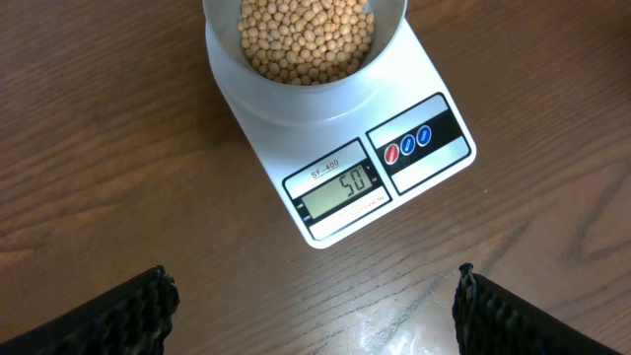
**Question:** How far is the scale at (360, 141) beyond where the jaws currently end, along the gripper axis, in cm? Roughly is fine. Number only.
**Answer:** 16

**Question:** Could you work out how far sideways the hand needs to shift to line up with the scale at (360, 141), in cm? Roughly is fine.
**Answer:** right: 3

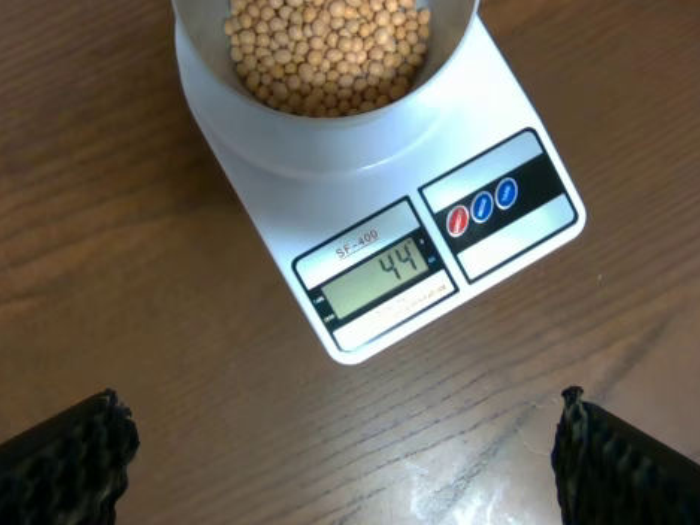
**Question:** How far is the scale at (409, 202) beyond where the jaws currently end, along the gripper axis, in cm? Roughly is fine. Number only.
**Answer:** 16

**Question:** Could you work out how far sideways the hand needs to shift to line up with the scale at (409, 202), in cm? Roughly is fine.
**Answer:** right: 3

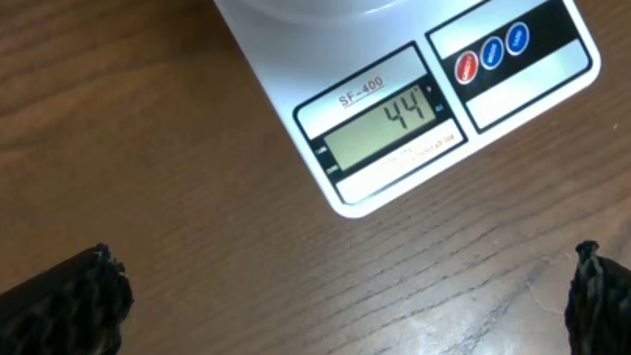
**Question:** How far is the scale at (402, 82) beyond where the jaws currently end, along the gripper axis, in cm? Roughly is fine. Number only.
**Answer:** 15

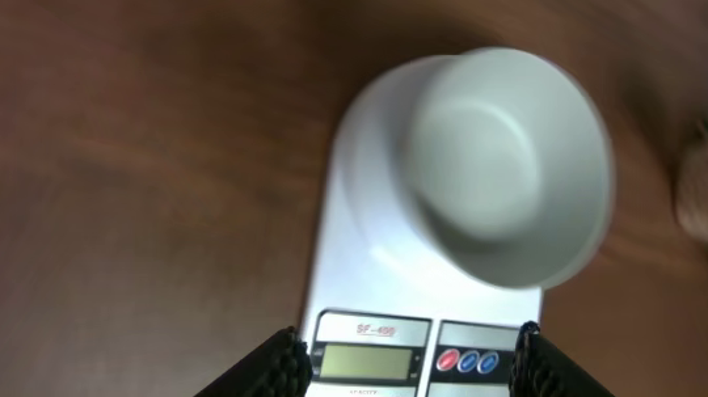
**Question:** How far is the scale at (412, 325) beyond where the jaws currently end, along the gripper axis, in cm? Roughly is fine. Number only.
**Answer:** 12

